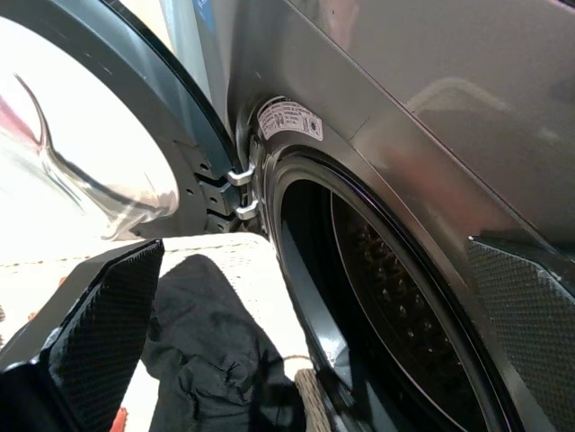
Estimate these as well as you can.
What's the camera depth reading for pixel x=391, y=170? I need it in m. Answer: It's roughly 0.162 m from the lens.
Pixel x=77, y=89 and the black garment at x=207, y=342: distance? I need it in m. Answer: The distance is about 0.291 m.
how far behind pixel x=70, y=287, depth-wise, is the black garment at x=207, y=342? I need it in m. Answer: Estimated 0.311 m.
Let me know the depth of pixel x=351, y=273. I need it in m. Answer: Maybe 0.485 m.
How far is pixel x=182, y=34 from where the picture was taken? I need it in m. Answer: Somewhere near 0.340 m.
